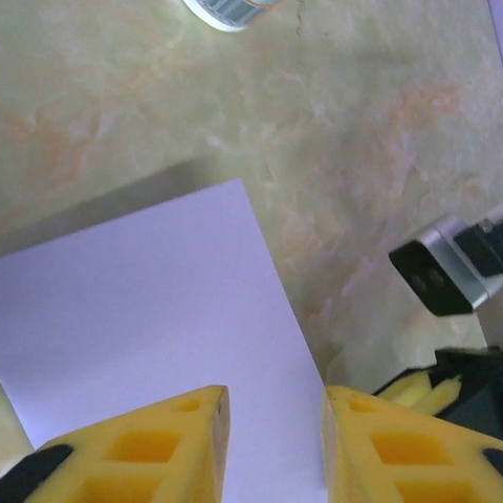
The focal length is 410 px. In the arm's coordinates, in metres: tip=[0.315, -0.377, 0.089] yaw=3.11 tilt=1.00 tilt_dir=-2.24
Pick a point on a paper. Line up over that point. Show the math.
Paper: pixel (159, 303)
Spot straight below the gripper: (149, 367)
Error right in the image ~ -0.001 m
Error up in the image ~ 0.022 m
Image right, in the arm's axes = (cos(yaw), sin(yaw)) = (cos(3.11), sin(3.11)) = (-1.000, 0.032)
Image up, in the arm's axes = (-sin(yaw), cos(yaw)) = (-0.032, -1.000)
Move = error right * image right + error up * image up = -0.001 * (-1.000, 0.032) + 0.022 * (-0.032, -1.000) = (0.000, -0.022) m
New position = tip + move = (0.315, -0.377) + (0.000, -0.022) = (0.315, -0.399) m
Distance to move = sqrt(0.000**2 + (-0.022)**2) = 0.022 m
Already lined up (within 0.02 m)? 0.022 >= 0.02, so no
